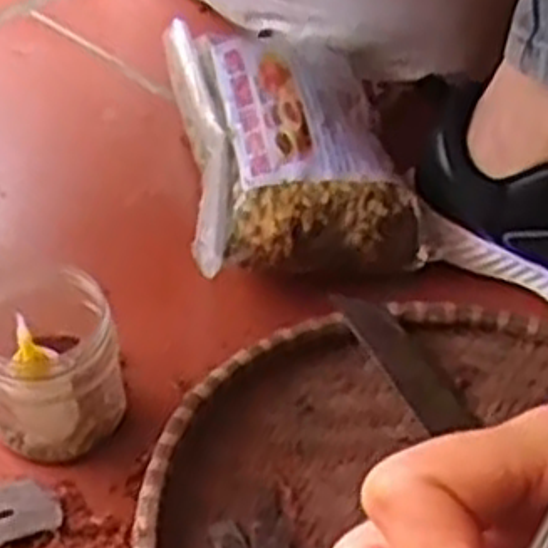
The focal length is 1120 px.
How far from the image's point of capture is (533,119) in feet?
2.08

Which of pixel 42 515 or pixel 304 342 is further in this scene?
pixel 304 342

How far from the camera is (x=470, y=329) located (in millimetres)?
670

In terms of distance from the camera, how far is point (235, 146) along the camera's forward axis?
2.311ft

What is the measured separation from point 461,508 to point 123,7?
31.94 inches

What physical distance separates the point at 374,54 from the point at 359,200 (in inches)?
7.41

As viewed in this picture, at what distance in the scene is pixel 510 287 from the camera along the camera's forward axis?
2.297 ft

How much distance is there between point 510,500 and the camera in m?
0.22

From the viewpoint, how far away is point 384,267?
0.68 meters

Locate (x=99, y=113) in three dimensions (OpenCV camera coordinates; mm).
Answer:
(-128, -118, 826)

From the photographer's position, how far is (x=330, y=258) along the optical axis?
2.212 feet

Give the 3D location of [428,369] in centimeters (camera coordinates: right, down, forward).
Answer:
(8.7, 5.4, 63.2)

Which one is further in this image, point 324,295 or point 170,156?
point 170,156

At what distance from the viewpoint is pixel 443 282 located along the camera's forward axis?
27.19 inches

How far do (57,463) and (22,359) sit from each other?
0.257ft

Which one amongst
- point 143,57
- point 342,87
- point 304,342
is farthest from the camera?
point 143,57

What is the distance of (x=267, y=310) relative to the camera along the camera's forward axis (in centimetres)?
68.2

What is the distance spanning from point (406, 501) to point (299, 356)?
433 millimetres

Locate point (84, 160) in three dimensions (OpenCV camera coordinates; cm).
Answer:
(-13.2, -7.9, 78.2)

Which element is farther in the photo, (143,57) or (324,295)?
(143,57)

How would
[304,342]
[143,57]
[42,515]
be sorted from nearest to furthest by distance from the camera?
[42,515]
[304,342]
[143,57]

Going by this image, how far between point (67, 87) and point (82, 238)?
0.17 m

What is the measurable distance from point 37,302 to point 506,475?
0.46 meters
